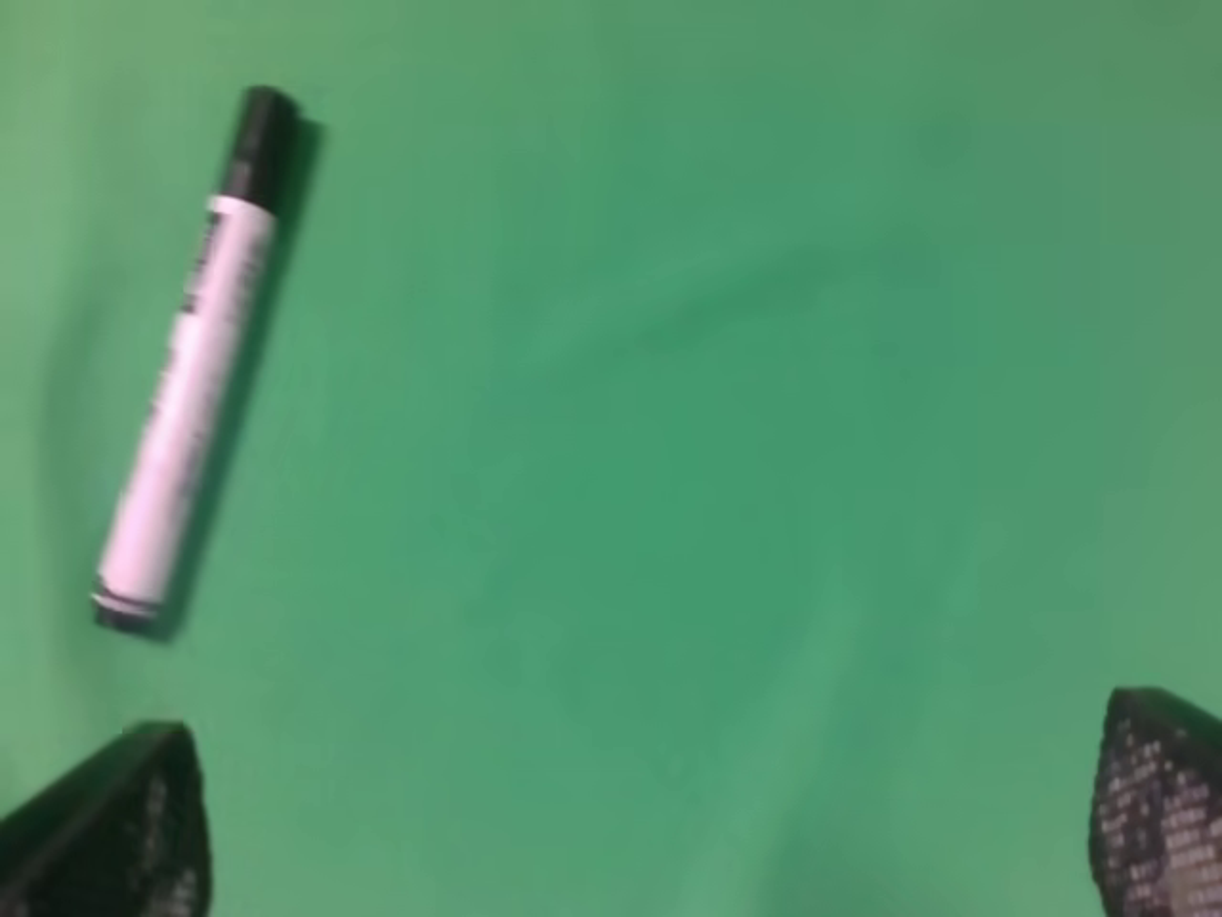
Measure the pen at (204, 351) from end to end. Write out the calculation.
Real size ≈ 14.6 cm
Opposite edges: (123, 625), (282, 94)
Size in pixels = √((282 - 123)² + (625 - 94)²) = 554 px
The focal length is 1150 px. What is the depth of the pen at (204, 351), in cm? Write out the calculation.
Depth = focal length × real size / size in pixels = 1150 × 14.6 / 554 = 30.3 cm
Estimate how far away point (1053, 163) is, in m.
0.332
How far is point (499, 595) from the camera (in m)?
0.308
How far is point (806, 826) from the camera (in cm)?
30.3
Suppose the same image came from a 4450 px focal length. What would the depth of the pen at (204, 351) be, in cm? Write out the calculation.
Depth = focal length × real size / size in pixels = 4450 × 14.6 / 554 = 117.3 cm
